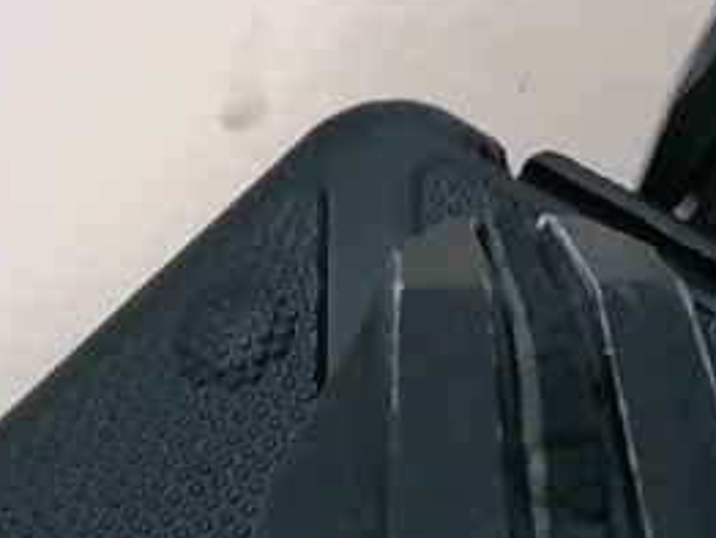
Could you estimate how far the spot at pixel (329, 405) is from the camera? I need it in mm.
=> roughly 67 millimeters
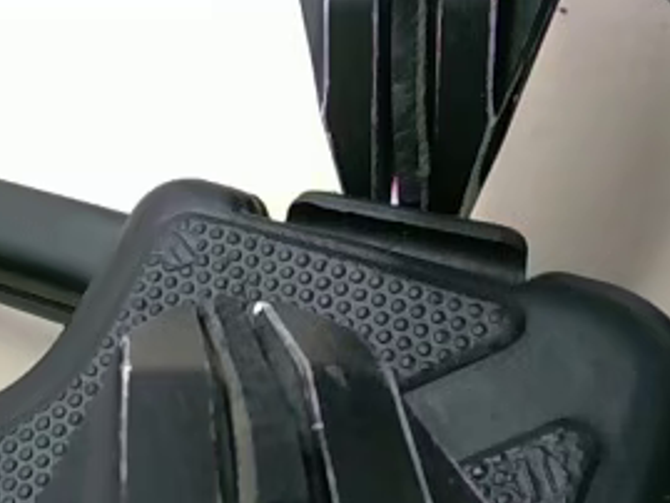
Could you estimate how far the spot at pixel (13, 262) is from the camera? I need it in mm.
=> roughly 157 millimeters
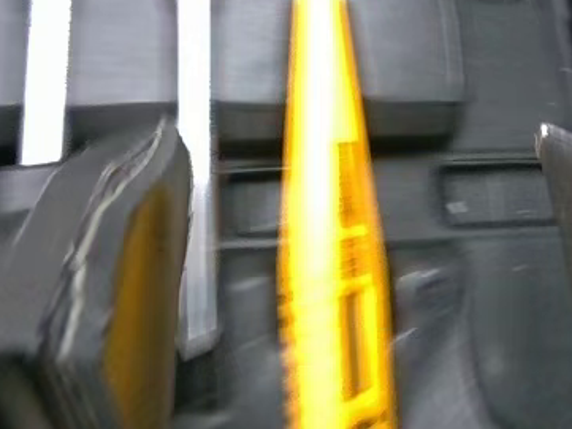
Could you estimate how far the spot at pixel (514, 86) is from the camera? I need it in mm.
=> roughly 128 millimeters
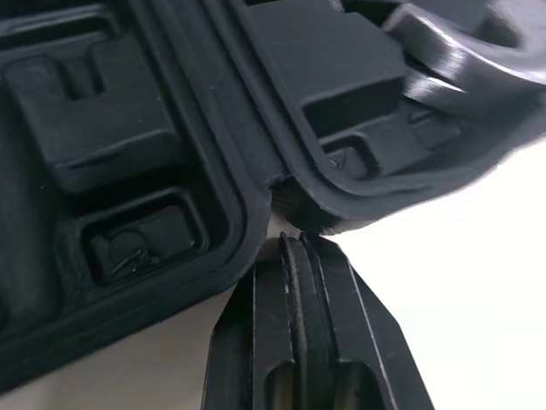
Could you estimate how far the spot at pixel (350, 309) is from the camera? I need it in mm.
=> roughly 63 millimeters
